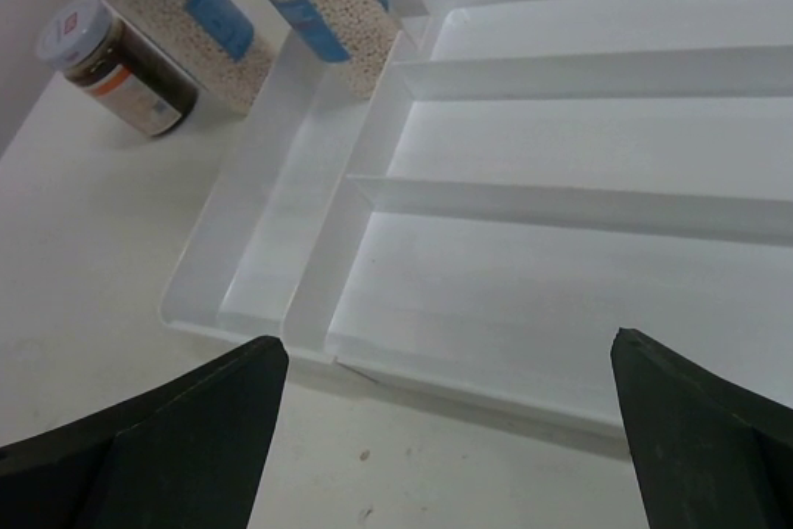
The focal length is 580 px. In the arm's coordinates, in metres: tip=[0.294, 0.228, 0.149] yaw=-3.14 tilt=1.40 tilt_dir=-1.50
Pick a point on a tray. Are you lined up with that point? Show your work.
Tray: at (659, 133)
Going straight down, the gripper lands at: (571, 446)
Offset right in the image ≈ 0.064 m
Offset up in the image ≈ 0.151 m
Image right, in the arm's axes = (cos(yaw), sin(yaw)) = (cos(-3.14), sin(-3.14)) = (-1.000, -0.002)
Image up, in the arm's axes = (-sin(yaw), cos(yaw)) = (0.002, -1.000)
Move = offset right × image right + offset up × image up = 0.064 × (-1.000, -0.002) + 0.151 × (0.002, -1.000) = (-0.064, -0.151) m
Target = tip + move = (0.294, 0.228) + (-0.064, -0.151) = (0.230, 0.077) m
Length of the move = √((-0.064)² + (-0.151)²) = 0.164 m
Lined up (within 0.02 m)? 0.164 ≥ 0.02, so no
